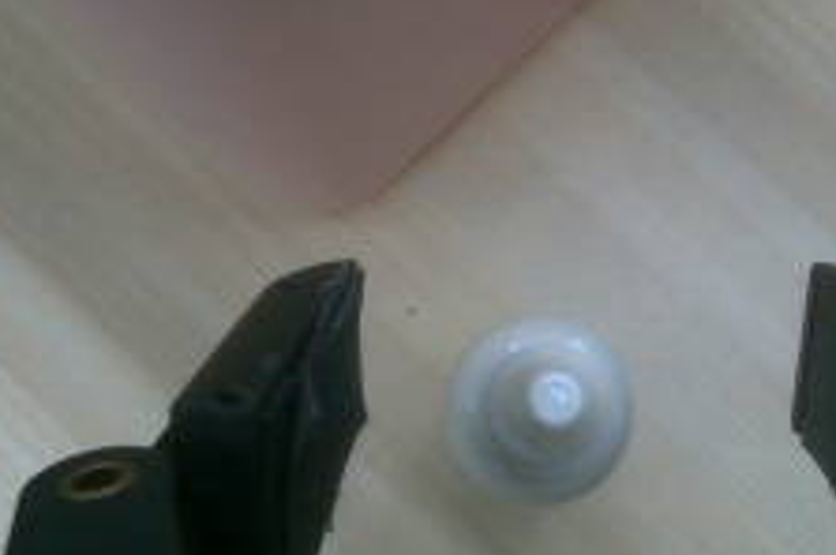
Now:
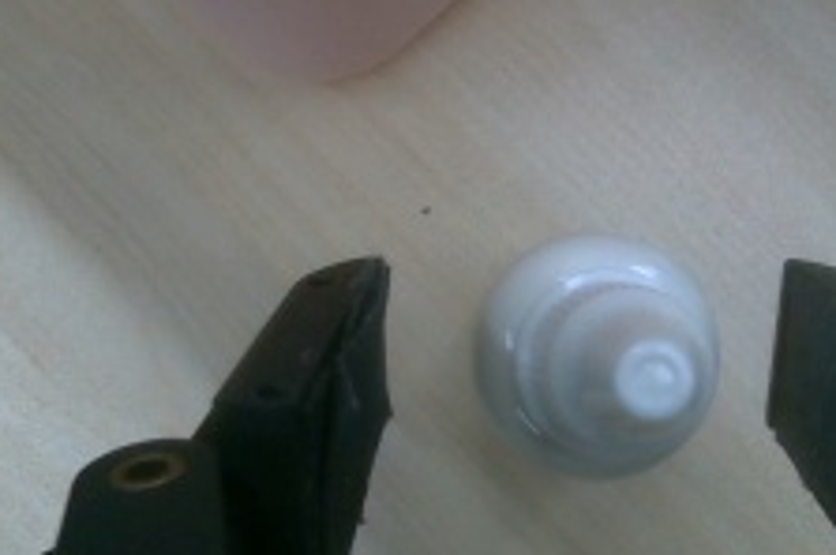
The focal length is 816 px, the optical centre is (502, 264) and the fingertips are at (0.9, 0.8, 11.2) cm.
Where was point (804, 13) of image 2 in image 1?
[708, 138]
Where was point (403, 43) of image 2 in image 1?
[388, 177]
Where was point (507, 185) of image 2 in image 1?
[477, 288]
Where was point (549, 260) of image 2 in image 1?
[501, 334]
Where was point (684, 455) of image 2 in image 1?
[633, 506]
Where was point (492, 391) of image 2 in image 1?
[464, 450]
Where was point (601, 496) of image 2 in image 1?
[565, 544]
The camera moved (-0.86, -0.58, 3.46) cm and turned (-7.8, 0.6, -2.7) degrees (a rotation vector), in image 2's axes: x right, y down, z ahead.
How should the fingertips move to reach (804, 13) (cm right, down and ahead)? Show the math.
Same point in image 1: (708, 138)
Lens distortion: small
Without the rotation = (708, 138) rotated by (7.8, -0.6, 2.7) degrees = (714, 32)
Parallax in x = 714 - 804 = -90 px
Pixels from centre = 714 - 502 = 212 px
Depth = (focal length * move right - pixels from centre * move ahead) / parallax = (816 * (-0.86) - 212 * 3.46) / (-90) = (-701.76 - 733.52) / (-90) = -1435.28 / (-90) = 15.9 cm
Right of the camera = (x - centre x) * depth / focal length = (804 - 502) * 15.9 / 816 = 5.9 cm
Down from the camera = (y - centre y) * depth / focal length = (13 - 264) * 15.9 / 816 = -4.9 cm
Offset = (right, down, depth) - fingertips = (5.9, -4.9, 15.9) - (0.9, 0.8, 11.2) = (5.0, -5.7, 4.7) cm
Is that point where the fingertips would close? no
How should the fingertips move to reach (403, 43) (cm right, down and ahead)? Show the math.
Same point in image 1: (388, 177)
Lens distortion: small
Without the rotation = (388, 177) rotated by (7.8, -0.6, 2.7) degrees = (383, 56)
Parallax in x = 383 - 403 = -20 px
Pixels from centre = 383 - 502 = -119 px
Depth = (focal length * move right - pixels from centre * move ahead) / parallax = (816 * (-0.86) - (-119) * 3.46) / (-20) = (-701.76 - (-411.74)) / (-20) = -290.02 / (-20) = 14.5 cm
Right of the camera = (x - centre x) * depth / focal length = (403 - 502) * 14.5 / 816 = -1.8 cm
Down from the camera = (y - centre y) * depth / focal length = (43 - 264) * 14.5 / 816 = -3.9 cm
Offset = (right, down, depth) - fingertips = (-1.8, -3.9, 14.5) - (0.9, 0.8, 11.2) = (-2.7, -4.7, 3.3) cm
Is that point where the fingertips would close? no
